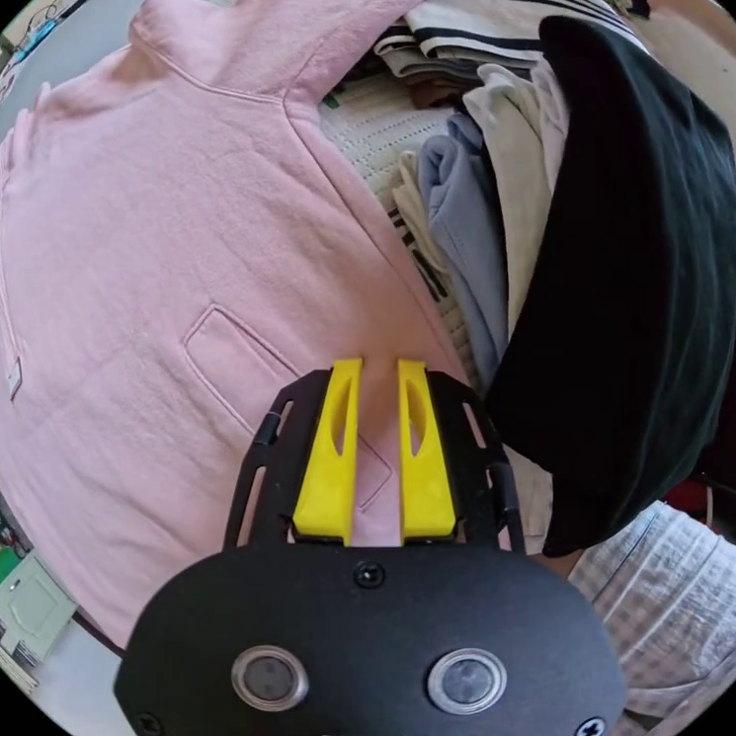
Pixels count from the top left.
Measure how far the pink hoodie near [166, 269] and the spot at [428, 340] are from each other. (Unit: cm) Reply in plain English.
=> Somewhere around 14.4 centimeters.
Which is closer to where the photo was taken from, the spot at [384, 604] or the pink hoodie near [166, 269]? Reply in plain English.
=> The spot at [384, 604], by the look of it.
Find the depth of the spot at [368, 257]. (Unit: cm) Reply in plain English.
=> 12.8 centimeters.
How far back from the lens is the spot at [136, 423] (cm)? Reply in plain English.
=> I'd estimate 13.1 centimeters.
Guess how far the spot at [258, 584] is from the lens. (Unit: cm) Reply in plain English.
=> 4.4 centimeters or so.
